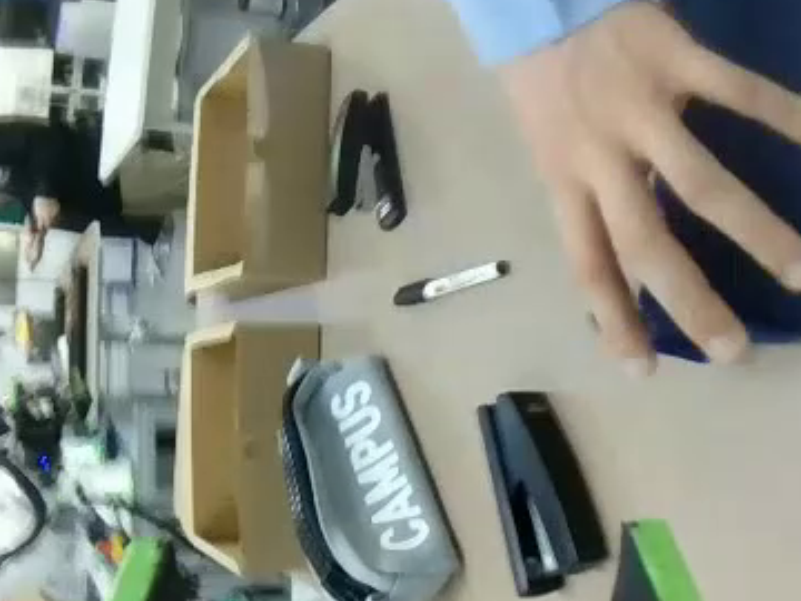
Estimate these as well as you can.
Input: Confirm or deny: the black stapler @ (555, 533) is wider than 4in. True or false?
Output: false
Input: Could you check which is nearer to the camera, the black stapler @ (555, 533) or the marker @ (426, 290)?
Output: the black stapler
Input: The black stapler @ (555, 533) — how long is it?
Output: 113mm
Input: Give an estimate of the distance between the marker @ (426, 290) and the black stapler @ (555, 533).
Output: 226mm
